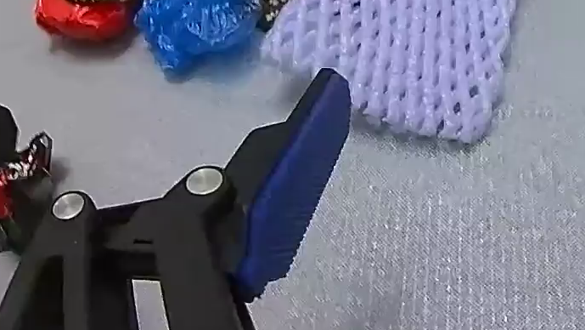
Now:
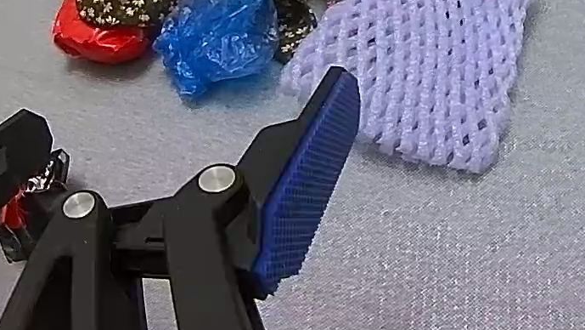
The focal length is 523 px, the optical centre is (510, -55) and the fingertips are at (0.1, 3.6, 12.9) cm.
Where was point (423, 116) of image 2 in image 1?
[411, 84]
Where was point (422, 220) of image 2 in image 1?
[412, 195]
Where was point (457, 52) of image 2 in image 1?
[446, 14]
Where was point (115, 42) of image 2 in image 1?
[97, 19]
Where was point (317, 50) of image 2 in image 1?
[299, 16]
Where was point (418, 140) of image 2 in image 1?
[405, 110]
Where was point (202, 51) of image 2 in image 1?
[182, 23]
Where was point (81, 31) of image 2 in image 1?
[63, 9]
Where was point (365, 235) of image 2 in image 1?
[352, 211]
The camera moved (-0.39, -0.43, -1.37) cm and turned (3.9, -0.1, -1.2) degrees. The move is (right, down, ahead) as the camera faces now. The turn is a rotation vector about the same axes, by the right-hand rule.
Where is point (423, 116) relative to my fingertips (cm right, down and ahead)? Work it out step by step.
In image 1: (411, 84)
Lens distortion: small
With the camera's turn undone = (411, 84) rotated by (-3.9, 0.1, 1.2) degrees = (407, 121)
Disparity in x = 407 − 423 = -16 px
Pixels from centre = 407 − 510 = -103 px
Depth = (focal length × move right − pixels from centre × move ahead) ÷ disparity = (523 × (-0.39) − (-103) × (-1.37)) ÷ (-16) = (-203.97 − 141.11) ÷ (-16) = -345.08 ÷ (-16) = 21.6 cm
Right of the camera ≈ -3.8 cm
Down from the camera ≈ 7.4 cm
Offset = (right, down, depth) − fingertips = (-3.8, 7.4, 21.6) − (0.1, 3.6, 12.9) = (-3.9, 3.8, 8.7) cm
Between the fingers? no
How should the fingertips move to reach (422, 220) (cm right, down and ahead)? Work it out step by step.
In image 1: (412, 195)
Lens distortion: large, but it has little effect on this depth
With the camera's turn undone = (412, 195) rotated by (-3.9, 0.1, 1.2) degrees = (404, 238)
Disparity in x = 404 − 422 = -18 px
Pixels from centre = 404 − 510 = -106 px
Depth = (focal length × move right − pixels from centre × move ahead) ÷ disparity = (523 × (-0.39) − (-106) × (-1.37)) ÷ (-18) = (-203.97 − 145.22) ÷ (-18) = -349.19 ÷ (-18) = 19.4 cm
Right of the camera ≈ -3.7 cm
Down from the camera ≈ 11.4 cm
Offset = (right, down, depth) − fingertips = (-3.7, 11.4, 19.4) − (0.1, 3.6, 12.9) = (-3.8, 7.8, 6.5) cm
Between the fingers? no
